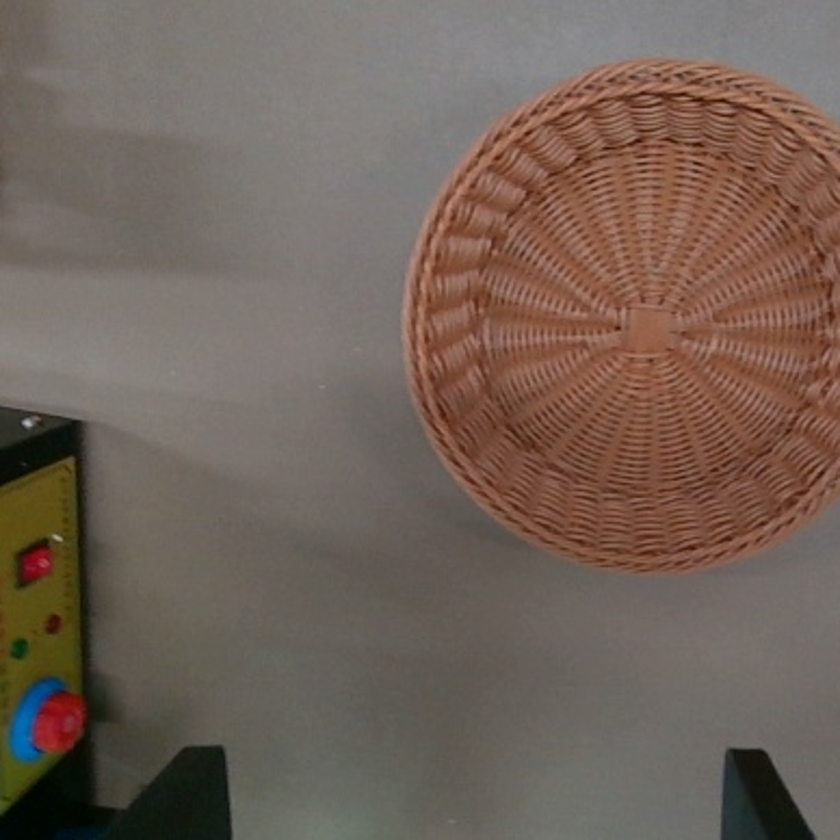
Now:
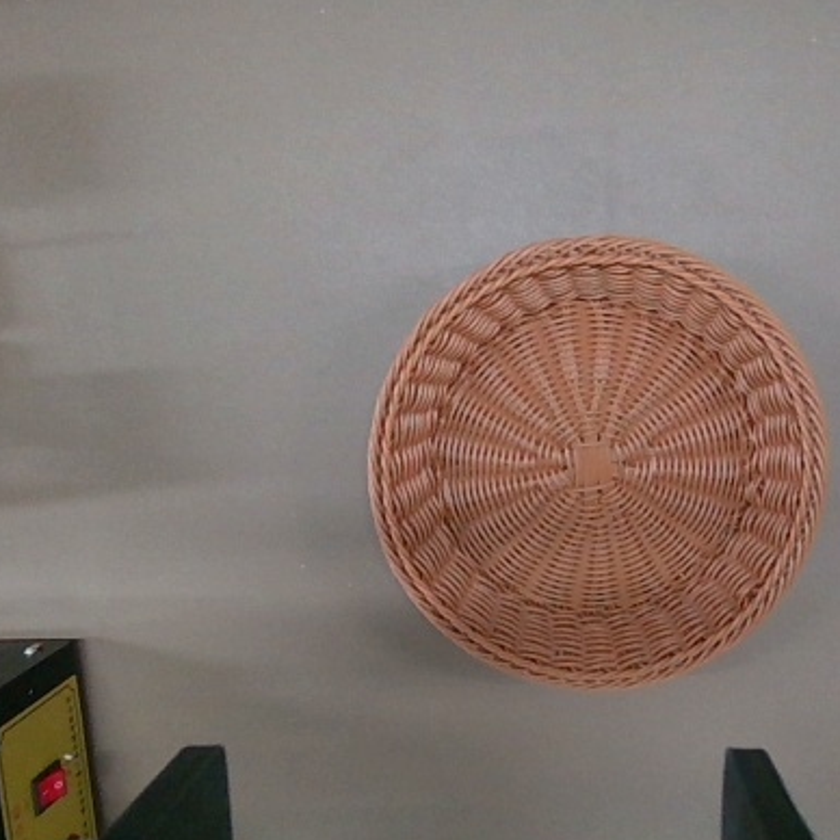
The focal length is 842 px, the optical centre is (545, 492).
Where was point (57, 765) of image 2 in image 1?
[44, 543]
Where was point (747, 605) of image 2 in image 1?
[784, 511]
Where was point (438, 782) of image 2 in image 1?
[426, 633]
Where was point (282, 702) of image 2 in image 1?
[281, 523]
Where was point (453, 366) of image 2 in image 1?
[516, 192]
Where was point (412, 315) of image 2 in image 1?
[481, 124]
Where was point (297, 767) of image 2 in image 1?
[287, 591]
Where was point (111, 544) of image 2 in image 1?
[125, 326]
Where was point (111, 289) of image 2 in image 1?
[155, 38]
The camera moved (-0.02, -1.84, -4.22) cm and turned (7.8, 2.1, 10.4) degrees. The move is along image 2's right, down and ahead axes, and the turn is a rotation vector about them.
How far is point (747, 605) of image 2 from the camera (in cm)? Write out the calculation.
Match in image 1: (784, 511)
Lens distortion: small
Without the rotation = (784, 511) rotated by (-7.8, -2.1, -10.4) degrees = (763, 584)
Parallax in y = 584 - 605 = -21 px
Pixels from centre = 584 - 492 = 92 px
Depth = (focal length * move down - pixels from centre * move ahead) / parallax = (842 * (-1.84) - 92 * (-4.22)) / (-21) = (-1549.28 - (-388.24)) / (-21) = -1161.04 / (-21) = 55.3 cm
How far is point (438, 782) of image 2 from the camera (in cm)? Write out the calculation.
Match in image 1: (426, 633)
Lens distortion: small
Without the rotation = (426, 633) rotated by (-7.8, -2.1, -10.4) degrees = (429, 778)
Parallax in x = 429 - 438 = -9 px, too small to triangulate
Estimated depth ~ 63.8 cm
